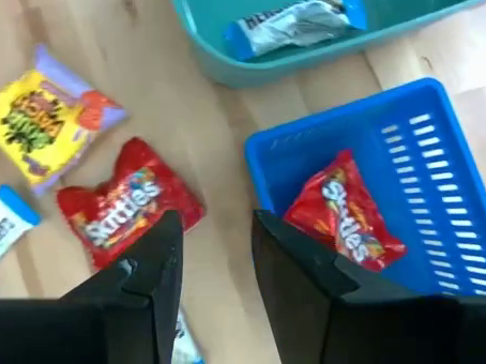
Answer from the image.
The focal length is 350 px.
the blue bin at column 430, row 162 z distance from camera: 20 cm
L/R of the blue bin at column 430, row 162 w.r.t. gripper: Right
